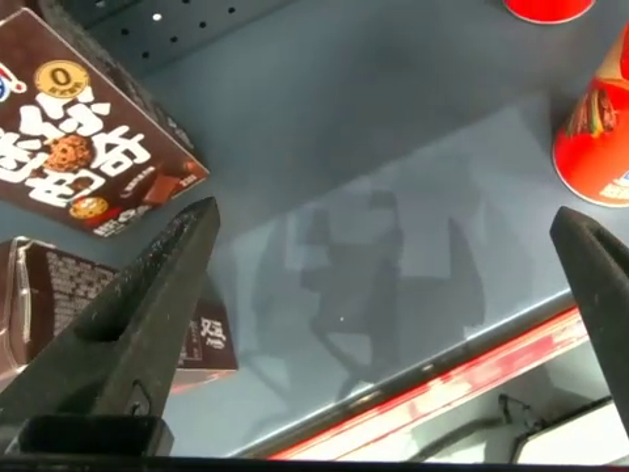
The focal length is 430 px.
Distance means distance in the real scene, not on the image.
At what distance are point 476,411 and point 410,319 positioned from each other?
959 millimetres

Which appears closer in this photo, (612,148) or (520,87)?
(612,148)

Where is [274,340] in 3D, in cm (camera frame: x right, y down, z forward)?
(-2.4, 6.5, 27.0)

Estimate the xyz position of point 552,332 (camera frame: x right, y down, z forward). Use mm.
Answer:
(138, 56, 238)

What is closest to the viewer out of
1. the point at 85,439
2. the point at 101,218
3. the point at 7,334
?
the point at 85,439

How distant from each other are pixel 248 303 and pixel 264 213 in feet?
0.20

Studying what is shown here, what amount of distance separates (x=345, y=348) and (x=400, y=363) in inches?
1.34

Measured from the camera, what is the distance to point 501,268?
0.25 meters

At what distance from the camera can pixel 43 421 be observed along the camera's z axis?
6.5cm

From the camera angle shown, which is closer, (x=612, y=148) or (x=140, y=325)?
(x=140, y=325)

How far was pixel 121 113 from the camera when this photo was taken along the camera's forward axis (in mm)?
239

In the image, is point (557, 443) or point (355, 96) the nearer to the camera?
point (355, 96)

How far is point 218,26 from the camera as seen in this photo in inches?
13.77

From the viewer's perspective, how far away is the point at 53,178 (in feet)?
0.83

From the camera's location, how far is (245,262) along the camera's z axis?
290 millimetres

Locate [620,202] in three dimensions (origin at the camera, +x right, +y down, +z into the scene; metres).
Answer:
(0.181, -0.020, 0.239)

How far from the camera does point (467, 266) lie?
255 millimetres

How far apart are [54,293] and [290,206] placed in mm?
167

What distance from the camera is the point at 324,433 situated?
0.25 m

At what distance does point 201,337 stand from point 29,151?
0.13m

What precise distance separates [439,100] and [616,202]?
0.13 meters

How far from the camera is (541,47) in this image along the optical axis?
0.29 m

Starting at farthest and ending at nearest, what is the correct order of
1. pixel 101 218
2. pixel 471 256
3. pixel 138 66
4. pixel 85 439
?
pixel 138 66
pixel 101 218
pixel 471 256
pixel 85 439
